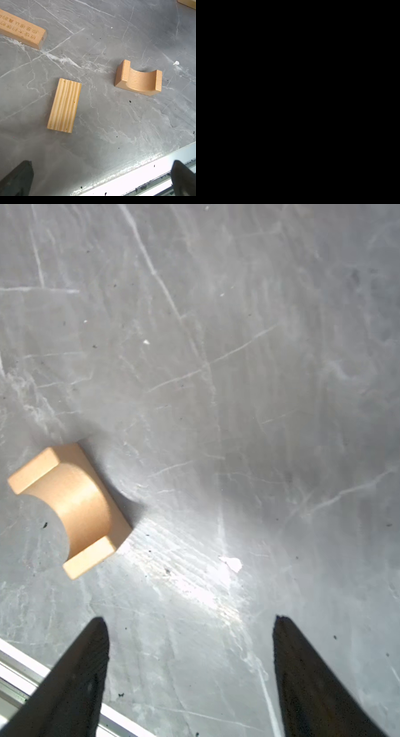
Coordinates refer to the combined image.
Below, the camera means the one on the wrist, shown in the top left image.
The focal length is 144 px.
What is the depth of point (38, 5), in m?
0.22
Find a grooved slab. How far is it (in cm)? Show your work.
Pixel: (64, 105)
Edge pixels: (53, 103), (76, 109)
Apparent size = √((76 − 53)² + (109 − 103)²) = 24 px
Actual size ≈ 3.0 cm
Depth = focal length × actual size ÷ apparent size = 144 × 3.0 ÷ 24 = 18.0 cm
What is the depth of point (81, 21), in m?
0.23
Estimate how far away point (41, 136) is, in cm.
17.6
